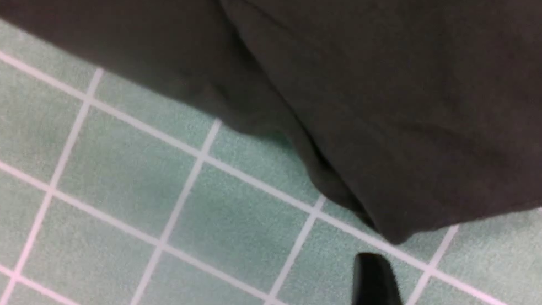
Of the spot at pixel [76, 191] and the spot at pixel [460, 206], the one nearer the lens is the spot at pixel [460, 206].
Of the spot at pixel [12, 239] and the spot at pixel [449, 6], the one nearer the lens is the spot at pixel [449, 6].
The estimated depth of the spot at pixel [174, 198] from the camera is 19.4 centimetres.
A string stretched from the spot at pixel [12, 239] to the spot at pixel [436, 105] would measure 17.1 centimetres.
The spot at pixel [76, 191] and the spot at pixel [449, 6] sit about 15.4 centimetres from each other.
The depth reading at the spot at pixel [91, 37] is 18.8 centimetres.
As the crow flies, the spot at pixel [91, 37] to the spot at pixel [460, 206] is 14.4 centimetres.
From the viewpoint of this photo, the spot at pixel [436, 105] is 17.1 centimetres away.
